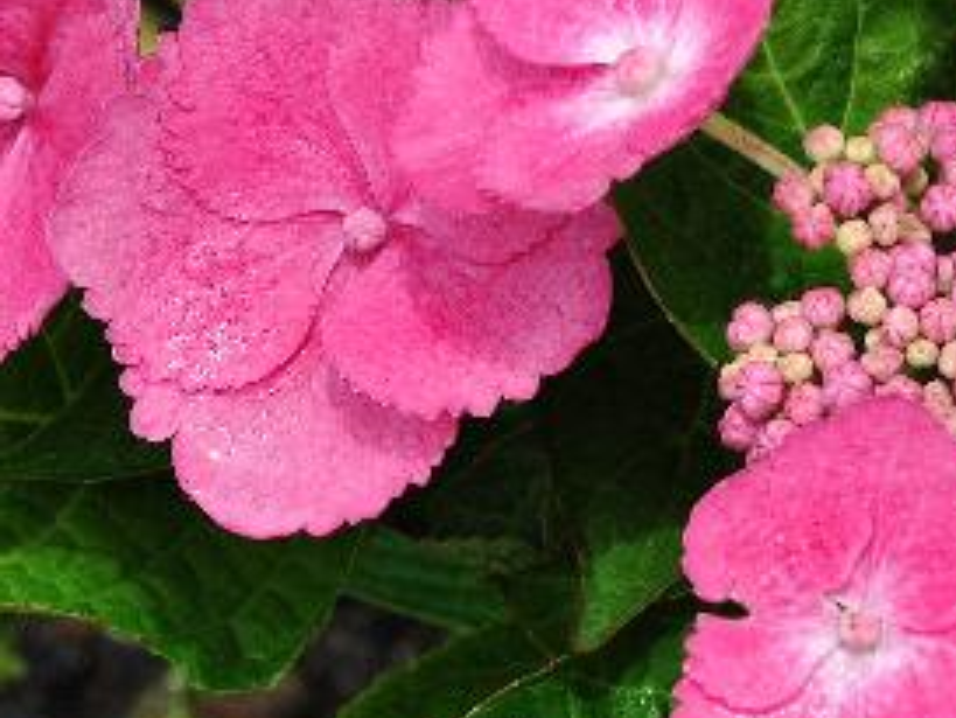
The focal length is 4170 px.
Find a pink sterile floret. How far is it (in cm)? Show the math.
Pixel: (306, 264)
Edge pixels: (187, 12), (418, 481)
Size in the image = √((418 − 187)² + (481 − 12)²) = 523 px
True size ≈ 4.7 cm
Depth = focal length × true size / size in the image = 4170 × 4.7 / 523 = 37.5 cm
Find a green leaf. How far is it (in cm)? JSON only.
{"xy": [821, 50], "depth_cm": 39.2}
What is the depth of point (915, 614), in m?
0.34
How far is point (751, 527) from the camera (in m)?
0.34
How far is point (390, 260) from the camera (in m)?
0.37
